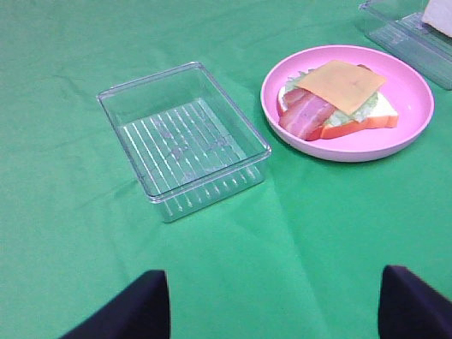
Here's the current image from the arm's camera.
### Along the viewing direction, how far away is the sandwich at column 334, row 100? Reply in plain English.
From where the picture was taken, the sandwich at column 334, row 100 is about 50.8 centimetres away.

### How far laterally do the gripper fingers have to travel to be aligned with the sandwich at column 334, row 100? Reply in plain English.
The lateral move that lines the hand up with the sandwich at column 334, row 100 is 8.0 centimetres right.

